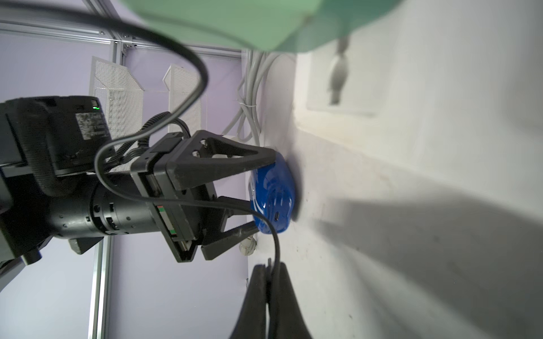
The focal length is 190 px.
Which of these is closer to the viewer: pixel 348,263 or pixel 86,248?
pixel 348,263
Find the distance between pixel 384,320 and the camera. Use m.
0.073
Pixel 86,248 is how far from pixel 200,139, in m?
0.182
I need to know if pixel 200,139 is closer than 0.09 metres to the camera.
No
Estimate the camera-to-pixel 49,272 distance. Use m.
0.511
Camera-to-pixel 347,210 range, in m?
0.095
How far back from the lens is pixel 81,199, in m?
0.177
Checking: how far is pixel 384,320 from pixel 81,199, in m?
0.242
